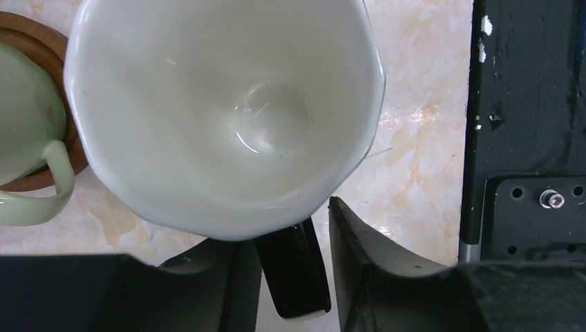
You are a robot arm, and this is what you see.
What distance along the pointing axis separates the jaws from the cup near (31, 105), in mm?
43mm.
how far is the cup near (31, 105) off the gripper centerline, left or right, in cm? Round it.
14cm left.
